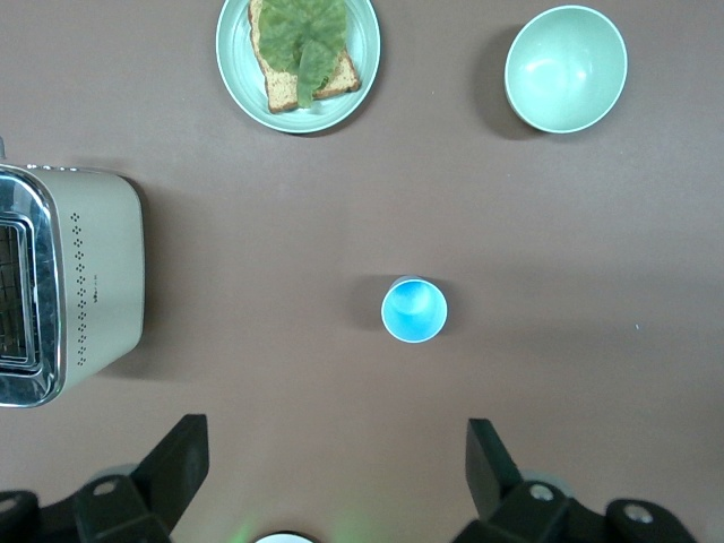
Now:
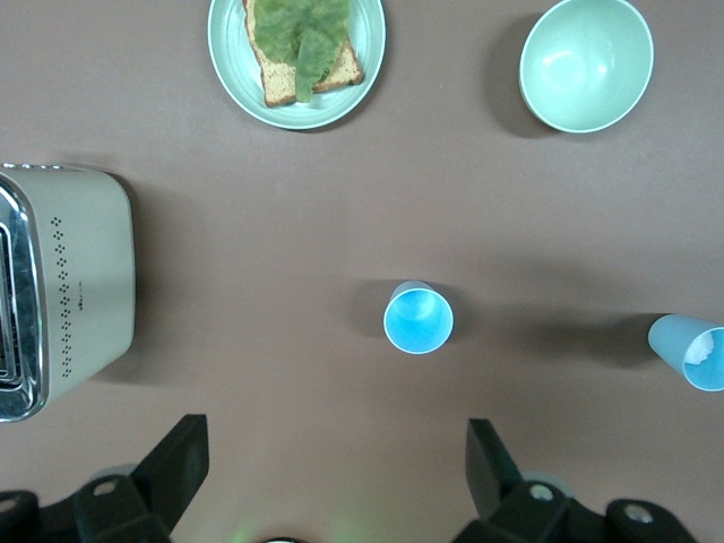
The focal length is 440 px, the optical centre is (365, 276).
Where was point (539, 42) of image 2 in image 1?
[521, 51]
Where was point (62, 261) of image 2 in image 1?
[80, 255]
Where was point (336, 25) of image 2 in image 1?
[335, 37]
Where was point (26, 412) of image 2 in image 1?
[42, 398]
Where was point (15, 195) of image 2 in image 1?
[39, 191]
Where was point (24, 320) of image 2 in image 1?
[44, 308]
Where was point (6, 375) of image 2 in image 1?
[25, 361]
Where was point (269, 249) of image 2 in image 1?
[272, 247]
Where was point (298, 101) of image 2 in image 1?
[299, 107]
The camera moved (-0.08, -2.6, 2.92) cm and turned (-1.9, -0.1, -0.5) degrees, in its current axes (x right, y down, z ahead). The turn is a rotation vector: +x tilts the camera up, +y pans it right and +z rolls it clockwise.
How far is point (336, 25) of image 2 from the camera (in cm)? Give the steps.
Same point in image 1: (335, 37)
Lens distortion: small
Corrected for the turn = (335, 37) rotated by (1.9, 0.1, 0.5) degrees = (337, 18)
Parallax in y = 18 − 25 = -7 px, too small to triangulate
Depth by eye ≈ 47.7 cm
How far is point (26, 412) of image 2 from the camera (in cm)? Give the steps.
Same point in image 1: (42, 398)
Lens distortion: small
Corrected for the turn = (42, 398) rotated by (1.9, 0.1, 0.5) degrees = (45, 379)
Parallax in y = 379 − 412 = -33 px
Pixels from centre = 379 − 276 = 103 px
Depth = (focal length × move down − pixels from centre × move ahead) ÷ parallax = (440 × (-2.6) − 103 × 2.92) ÷ (-33) = (-1144 − 300.76) ÷ (-33) = -1444.76 ÷ (-33) = 43.8 cm
